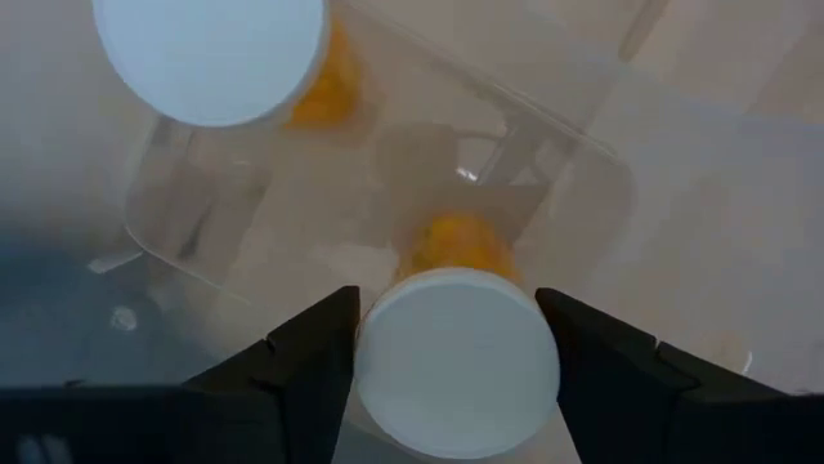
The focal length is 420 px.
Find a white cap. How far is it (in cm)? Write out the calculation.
Location: (458, 369)
Edges: (355, 363), (558, 363)
Span in pixels = 558 - 355 = 203 px
Real span ≈ 3.9 cm
Distance = focal length * real span / span in pixels = 420 * 3.9 / 203 = 8.1 cm
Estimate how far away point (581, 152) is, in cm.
15.3
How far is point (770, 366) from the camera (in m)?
0.171
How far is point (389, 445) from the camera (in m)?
0.182
